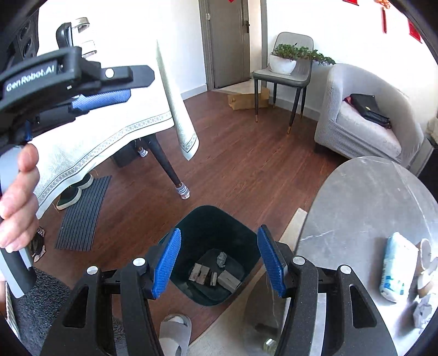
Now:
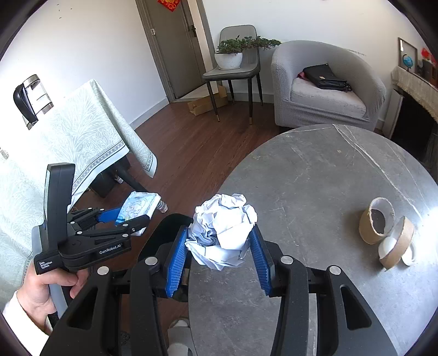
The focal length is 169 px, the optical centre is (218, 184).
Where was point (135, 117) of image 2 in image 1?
hidden
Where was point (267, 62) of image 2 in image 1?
[317, 77]
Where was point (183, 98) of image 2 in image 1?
[222, 89]
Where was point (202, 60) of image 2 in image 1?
[249, 57]
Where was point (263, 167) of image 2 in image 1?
[349, 187]
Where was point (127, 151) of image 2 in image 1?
[172, 124]
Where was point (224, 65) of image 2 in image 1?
[276, 67]
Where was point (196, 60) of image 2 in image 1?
[243, 56]
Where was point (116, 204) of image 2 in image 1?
[133, 178]
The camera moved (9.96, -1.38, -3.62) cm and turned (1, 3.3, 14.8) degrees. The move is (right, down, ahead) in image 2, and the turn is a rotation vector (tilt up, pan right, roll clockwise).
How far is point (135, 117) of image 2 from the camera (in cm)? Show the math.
In image 1: hidden, so can't triangulate
Depth by eye ≈ 174.0 cm
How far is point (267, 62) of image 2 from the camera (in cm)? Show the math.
In image 1: (317, 77)
Lens distortion: too large to triangulate
Depth by eye ≈ 114.3 cm
